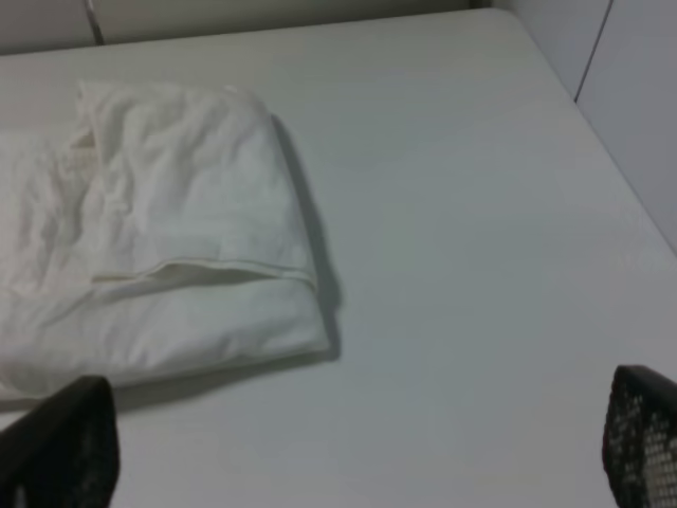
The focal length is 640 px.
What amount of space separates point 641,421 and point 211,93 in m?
0.49

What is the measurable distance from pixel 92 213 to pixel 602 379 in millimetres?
375

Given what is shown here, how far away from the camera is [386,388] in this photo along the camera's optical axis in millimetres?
398

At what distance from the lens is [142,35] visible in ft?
2.22

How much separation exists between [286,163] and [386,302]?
16.3cm

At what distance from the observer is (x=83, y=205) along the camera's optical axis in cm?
49.0

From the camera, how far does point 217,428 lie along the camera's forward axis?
0.38m

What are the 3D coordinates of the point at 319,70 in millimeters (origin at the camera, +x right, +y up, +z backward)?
(-16, 181, -620)

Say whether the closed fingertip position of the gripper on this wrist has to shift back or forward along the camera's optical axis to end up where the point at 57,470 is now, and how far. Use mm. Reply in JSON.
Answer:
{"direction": "back", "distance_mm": 23}

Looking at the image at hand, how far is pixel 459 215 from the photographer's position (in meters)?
0.49

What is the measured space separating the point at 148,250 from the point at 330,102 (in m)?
0.24

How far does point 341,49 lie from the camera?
25.28 inches

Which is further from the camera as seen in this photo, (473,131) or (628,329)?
(473,131)

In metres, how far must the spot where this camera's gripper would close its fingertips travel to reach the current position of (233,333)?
0.28

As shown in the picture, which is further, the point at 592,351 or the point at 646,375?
the point at 592,351

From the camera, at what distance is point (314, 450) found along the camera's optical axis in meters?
0.37

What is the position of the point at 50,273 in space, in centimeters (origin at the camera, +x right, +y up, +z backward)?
(-19.1, -1.1, -42.9)

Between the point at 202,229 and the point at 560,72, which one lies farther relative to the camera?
the point at 560,72

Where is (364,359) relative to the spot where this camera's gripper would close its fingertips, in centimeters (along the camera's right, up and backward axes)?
(1.3, -3.5, -29.2)

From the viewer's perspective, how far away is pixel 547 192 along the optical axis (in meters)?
0.51

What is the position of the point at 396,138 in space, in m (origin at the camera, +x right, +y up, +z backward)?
(0.052, 0.104, -0.553)

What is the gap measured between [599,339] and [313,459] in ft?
0.66

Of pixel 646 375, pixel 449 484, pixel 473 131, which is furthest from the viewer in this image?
pixel 473 131

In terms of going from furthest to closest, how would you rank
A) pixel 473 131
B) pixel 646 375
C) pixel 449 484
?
pixel 473 131 > pixel 449 484 > pixel 646 375

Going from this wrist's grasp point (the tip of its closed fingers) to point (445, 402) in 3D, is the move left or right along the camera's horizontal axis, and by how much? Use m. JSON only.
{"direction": "right", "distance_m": 0.062}

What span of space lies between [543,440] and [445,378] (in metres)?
0.07

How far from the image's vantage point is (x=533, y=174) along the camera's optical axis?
0.52 meters
